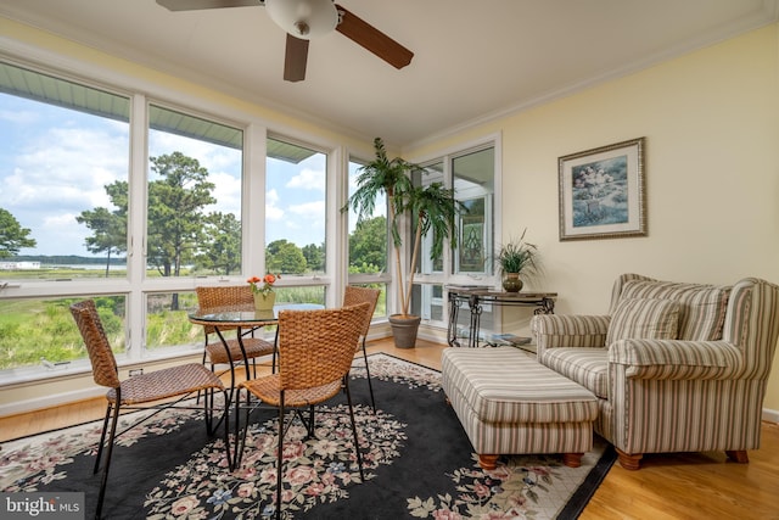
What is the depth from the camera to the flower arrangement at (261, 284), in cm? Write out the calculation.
Opposite edges: (247, 283), (281, 277)
Real size parallel to the image plane ≈ 22.9 cm
Size in pixels = √((281 − 247)² + (283 − 277)²) = 35 px
Focal length ≈ 330 px
Distance = focal length × real size / size in pixels = 330 × 22.9 / 35 = 215.9 cm
